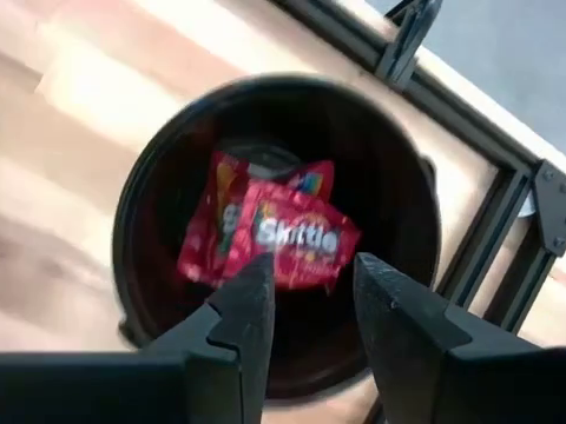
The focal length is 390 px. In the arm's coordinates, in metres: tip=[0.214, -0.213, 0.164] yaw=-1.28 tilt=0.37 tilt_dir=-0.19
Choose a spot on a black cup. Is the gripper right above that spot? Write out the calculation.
Black cup: pixel (147, 212)
Spot straight below the gripper: (271, 235)
Gap right in the picture ≈ -0.061 m
Gap up in the picture ≈ 0.015 m
Picture right, in the arm's axes = (cos(yaw), sin(yaw)) = (cos(-1.28), sin(-1.28)) = (0.287, -0.958)
Picture up, in the arm's axes = (-sin(yaw), cos(yaw)) = (0.958, 0.287)
Move = gap right × picture right + gap up × picture up = -0.061 × (0.287, -0.958) + 0.015 × (0.958, 0.287) = (-0.003, 0.063) m
New position = tip + move = (0.214, -0.213) + (-0.003, 0.063) = (0.211, -0.150) m
Distance to move = √((-0.003)² + 0.063²) = 0.063 m
Lined up (within 0.02 m)? 0.063 ≥ 0.02, so no
